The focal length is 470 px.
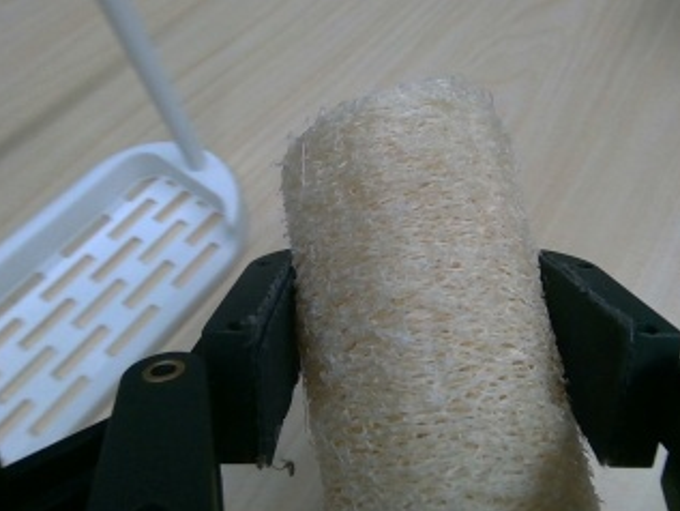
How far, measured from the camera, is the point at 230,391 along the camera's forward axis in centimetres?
7.0

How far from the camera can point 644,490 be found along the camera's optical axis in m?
0.14

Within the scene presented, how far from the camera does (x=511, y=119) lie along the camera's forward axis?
21.2 cm

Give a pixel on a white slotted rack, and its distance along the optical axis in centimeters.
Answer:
[84,310], 17.8 centimeters

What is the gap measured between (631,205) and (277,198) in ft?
0.49

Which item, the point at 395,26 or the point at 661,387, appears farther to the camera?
the point at 395,26

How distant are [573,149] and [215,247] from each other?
161mm

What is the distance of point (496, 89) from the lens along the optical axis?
0.22m

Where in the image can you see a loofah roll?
[421, 310]

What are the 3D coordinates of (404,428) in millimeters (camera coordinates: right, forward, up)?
(9, 61, -23)

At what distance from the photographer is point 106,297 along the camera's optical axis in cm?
18.0

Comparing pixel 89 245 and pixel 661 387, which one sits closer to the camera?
pixel 661 387

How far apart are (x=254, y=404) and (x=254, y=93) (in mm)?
186

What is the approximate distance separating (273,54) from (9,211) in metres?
0.14

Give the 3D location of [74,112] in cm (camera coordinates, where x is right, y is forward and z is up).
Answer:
(-12.2, 22.5, 6.6)

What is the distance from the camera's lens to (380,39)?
0.783ft

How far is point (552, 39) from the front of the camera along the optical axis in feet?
0.77

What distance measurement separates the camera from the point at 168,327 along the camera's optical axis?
17.2 cm

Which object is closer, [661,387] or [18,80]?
[661,387]
